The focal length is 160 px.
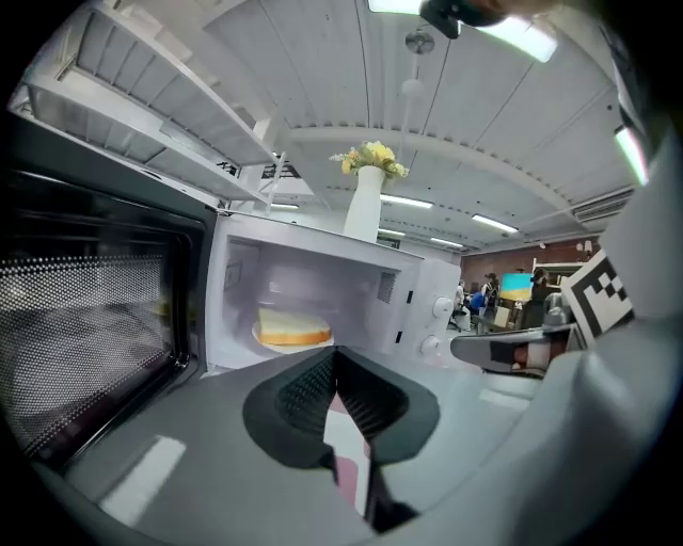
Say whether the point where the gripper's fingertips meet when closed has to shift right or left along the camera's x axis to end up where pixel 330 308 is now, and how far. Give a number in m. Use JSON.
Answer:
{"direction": "left", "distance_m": 0.036}

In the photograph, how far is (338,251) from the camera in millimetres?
233

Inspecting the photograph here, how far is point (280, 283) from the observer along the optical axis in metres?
0.47

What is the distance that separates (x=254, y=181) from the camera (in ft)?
5.26

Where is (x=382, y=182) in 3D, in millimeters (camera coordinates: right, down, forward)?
(123, -249, 422)

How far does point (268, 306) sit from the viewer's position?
0.45 meters

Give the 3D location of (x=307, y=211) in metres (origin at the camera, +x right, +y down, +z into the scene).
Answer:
(-0.901, -1.649, 4.402)

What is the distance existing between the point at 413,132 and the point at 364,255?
249.0 centimetres

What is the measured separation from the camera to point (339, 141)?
193.1 centimetres

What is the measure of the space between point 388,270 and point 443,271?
98mm

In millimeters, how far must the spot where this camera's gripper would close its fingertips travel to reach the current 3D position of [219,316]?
201

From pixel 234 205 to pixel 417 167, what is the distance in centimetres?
282.5

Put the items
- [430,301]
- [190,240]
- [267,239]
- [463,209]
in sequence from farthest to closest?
[463,209] → [430,301] → [267,239] → [190,240]

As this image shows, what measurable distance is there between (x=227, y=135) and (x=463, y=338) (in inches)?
69.15

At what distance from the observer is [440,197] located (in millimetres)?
3072

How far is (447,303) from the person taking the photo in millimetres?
245

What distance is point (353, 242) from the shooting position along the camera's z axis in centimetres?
23.7

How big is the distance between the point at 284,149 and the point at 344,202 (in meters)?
2.17

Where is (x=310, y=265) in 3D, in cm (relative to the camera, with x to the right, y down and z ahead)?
(-8.8, -1.3, 47.4)

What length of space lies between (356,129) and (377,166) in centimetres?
217.0

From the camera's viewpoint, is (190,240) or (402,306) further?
(402,306)

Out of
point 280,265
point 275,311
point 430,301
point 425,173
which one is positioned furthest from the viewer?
point 425,173

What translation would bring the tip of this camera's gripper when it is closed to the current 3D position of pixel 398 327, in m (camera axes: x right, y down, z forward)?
(0.100, 0.054, 0.166)

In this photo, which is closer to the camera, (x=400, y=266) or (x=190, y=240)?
(x=190, y=240)

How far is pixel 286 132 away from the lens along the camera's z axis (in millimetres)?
1926

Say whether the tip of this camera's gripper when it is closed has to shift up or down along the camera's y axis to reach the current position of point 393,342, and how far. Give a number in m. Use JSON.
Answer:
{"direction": "down", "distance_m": 0.084}

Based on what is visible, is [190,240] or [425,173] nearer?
[190,240]
